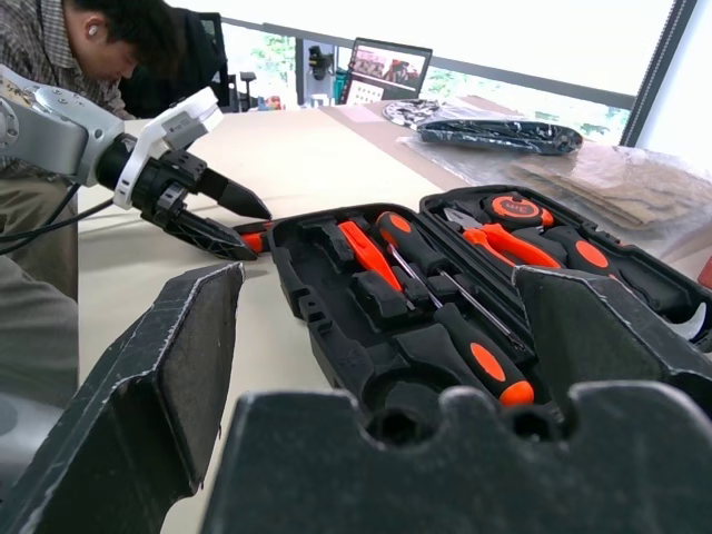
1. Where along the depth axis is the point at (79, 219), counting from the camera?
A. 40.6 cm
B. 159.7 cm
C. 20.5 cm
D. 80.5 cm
A. 40.6 cm
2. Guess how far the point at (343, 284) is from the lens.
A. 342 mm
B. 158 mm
A. 342 mm
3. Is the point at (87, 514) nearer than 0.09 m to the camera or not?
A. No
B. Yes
B. Yes
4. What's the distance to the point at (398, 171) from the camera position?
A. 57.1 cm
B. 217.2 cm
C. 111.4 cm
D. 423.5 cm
A. 57.1 cm
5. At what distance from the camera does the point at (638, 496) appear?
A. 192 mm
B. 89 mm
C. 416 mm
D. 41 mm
D. 41 mm
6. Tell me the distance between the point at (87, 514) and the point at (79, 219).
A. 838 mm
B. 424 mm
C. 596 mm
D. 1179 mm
B. 424 mm
